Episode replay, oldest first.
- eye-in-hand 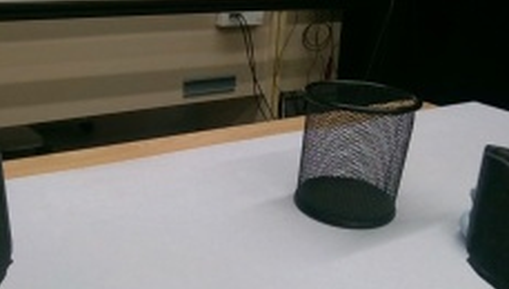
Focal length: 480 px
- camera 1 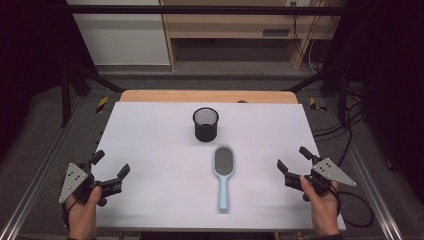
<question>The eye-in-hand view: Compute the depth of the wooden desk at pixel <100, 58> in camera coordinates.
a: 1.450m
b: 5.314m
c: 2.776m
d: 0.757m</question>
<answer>a</answer>
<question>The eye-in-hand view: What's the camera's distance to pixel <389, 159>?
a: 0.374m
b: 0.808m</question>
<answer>a</answer>
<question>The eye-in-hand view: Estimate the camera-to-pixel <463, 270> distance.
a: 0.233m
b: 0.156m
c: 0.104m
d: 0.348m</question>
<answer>d</answer>
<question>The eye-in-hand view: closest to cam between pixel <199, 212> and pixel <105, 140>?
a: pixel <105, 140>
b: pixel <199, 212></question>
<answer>b</answer>
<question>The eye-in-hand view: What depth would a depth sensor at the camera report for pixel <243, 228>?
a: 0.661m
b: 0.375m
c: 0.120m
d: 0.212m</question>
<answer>b</answer>
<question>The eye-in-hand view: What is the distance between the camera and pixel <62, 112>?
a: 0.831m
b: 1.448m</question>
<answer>b</answer>
